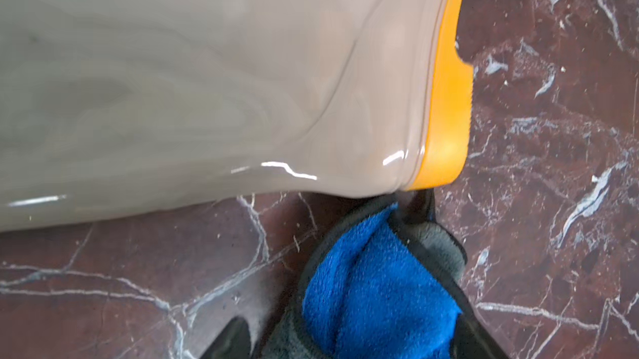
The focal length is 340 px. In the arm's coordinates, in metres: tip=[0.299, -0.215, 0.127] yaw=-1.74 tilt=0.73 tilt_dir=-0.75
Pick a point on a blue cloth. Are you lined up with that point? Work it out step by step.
Blue cloth: at (381, 313)
Where the gripper would land if lowered straight down: (266, 253)
Gap right in the image: about 0.046 m
Gap up in the image: about -0.022 m
Image right, in the arm's axes = (cos(yaw), sin(yaw)) = (cos(-1.74), sin(-1.74)) = (-0.168, -0.986)
Image up, in the arm's axes = (-sin(yaw), cos(yaw)) = (0.986, -0.168)
Move = gap right * image right + gap up * image up = 0.046 * (-0.168, -0.986) + (-0.022) * (0.986, -0.168) = (-0.029, -0.042) m
Goal = tip + move = (0.299, -0.215) + (-0.029, -0.042) = (0.270, -0.257) m
Distance to move = sqrt((-0.029)^2 + (-0.042)^2) = 0.051 m
Lined up (within 0.02 m)? 0.051 >= 0.02, so no
